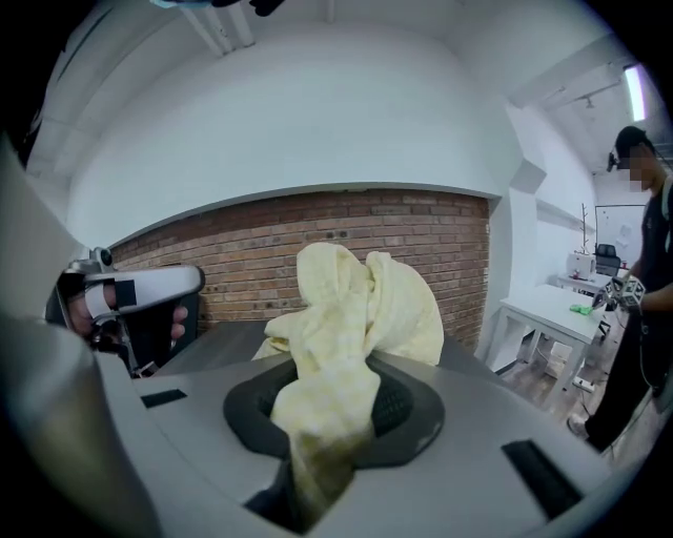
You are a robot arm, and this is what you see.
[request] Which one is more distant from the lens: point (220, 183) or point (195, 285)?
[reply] point (220, 183)
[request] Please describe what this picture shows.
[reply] The picture shows a wide-angle view of a pale yellow cloth held up by a dark gripper in front of a partly brick wall, with a hand in a device on the left and a person in dark clothing standing on the right near a white table.
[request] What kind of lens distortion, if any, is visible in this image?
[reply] Strong fisheye distortion
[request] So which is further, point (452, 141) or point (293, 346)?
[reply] point (452, 141)
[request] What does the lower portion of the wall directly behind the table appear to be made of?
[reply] It appears to be made of brick.
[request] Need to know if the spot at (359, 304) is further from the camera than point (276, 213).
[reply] No.
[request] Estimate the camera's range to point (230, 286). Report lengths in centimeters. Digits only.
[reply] 81.4
